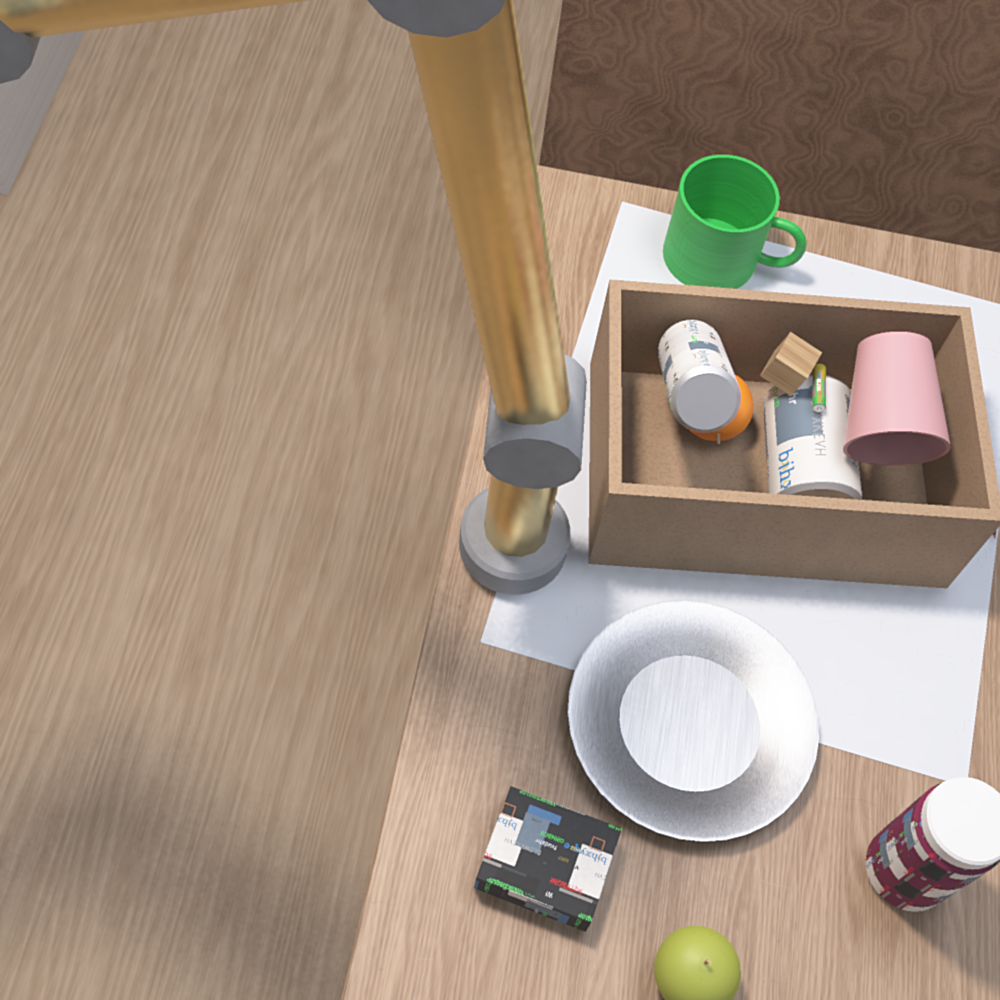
Looking through the camera, the can located at (698, 377) is about 103.1 centimeters away.
The camera is separated from the battery located at (819, 388) by 113.0 centimeters.
From the lens, the box located at (548, 859) is about 98.8 centimeters away.
In this image, the depth of the cube located at (791, 364) is roughly 111.8 centimeters.
The depth of the spot at (682, 420) is 104.5 centimeters.
From where the picture was taken, the spot at (197, 611) is about 208.8 centimeters away.
